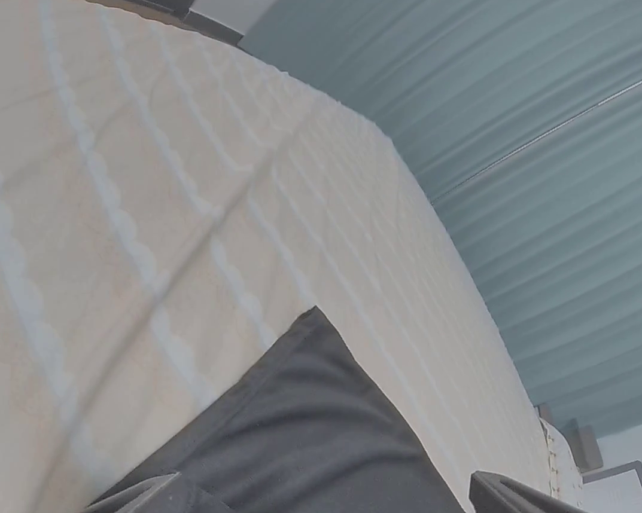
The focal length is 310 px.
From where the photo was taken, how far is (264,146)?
408mm

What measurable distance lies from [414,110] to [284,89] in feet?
3.928

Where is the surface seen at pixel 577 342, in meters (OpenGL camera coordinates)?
(1.388, -0.392, -1.334)

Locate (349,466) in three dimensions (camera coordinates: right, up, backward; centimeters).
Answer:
(2.3, -17.1, -21.7)

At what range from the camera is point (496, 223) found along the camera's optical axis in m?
1.464

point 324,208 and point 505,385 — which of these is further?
point 505,385

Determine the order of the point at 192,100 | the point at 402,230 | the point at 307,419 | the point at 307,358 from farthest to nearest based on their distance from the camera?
the point at 402,230 → the point at 192,100 → the point at 307,358 → the point at 307,419

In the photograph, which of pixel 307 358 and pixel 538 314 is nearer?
pixel 307 358

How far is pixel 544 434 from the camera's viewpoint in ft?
3.542

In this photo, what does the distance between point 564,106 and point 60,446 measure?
1.870 meters

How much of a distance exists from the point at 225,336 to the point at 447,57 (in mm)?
1769

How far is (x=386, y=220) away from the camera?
0.637 m

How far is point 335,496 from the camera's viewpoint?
190mm

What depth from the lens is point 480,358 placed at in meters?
0.726

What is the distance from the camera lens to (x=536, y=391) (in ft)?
4.830

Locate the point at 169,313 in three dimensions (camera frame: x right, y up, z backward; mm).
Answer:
(-99, -34, -187)

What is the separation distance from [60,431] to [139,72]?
34.7cm

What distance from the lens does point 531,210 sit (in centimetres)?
137.3

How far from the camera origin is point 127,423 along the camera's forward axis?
0.131 m

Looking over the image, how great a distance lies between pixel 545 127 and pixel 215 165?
1607mm

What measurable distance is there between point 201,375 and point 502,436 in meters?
0.748

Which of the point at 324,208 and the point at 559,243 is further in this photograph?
the point at 559,243

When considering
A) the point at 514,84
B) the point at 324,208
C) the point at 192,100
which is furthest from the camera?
the point at 514,84
